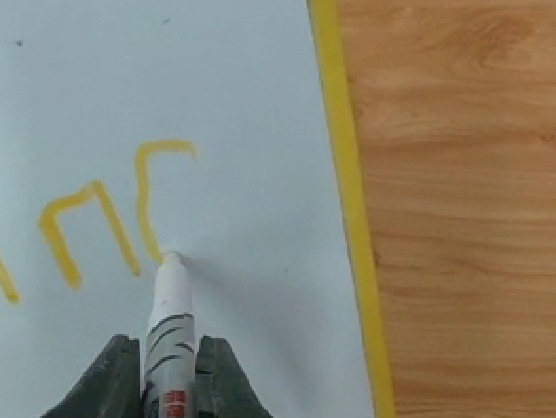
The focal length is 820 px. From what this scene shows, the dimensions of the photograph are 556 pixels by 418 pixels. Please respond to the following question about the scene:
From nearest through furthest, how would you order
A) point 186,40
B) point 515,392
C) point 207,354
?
1. point 207,354
2. point 186,40
3. point 515,392

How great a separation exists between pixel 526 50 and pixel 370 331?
0.797 feet

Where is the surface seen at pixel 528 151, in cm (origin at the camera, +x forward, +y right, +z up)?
(38.2, 11.2, 2.6)

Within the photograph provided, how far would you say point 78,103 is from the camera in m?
0.17

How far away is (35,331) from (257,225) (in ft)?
0.20

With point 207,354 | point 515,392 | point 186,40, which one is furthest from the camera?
point 515,392

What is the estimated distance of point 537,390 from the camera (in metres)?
0.34

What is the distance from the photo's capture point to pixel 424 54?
407mm

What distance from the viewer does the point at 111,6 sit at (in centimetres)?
16.6

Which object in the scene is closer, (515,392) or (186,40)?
(186,40)

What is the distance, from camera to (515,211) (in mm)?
370

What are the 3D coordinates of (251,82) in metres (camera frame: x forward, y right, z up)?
(0.175, -0.006, 0.027)

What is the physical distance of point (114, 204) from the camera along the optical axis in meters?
0.18

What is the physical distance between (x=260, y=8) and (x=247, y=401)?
0.09 metres

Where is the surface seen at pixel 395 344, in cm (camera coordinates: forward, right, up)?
(34.6, 4.9, -5.7)

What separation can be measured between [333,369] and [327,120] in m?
0.07

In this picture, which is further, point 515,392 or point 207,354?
point 515,392

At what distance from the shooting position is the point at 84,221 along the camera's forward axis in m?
0.18

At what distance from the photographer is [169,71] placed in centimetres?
17.2

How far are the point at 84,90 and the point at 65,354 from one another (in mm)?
68

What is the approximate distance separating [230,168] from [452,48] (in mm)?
254

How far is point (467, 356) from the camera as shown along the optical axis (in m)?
0.34
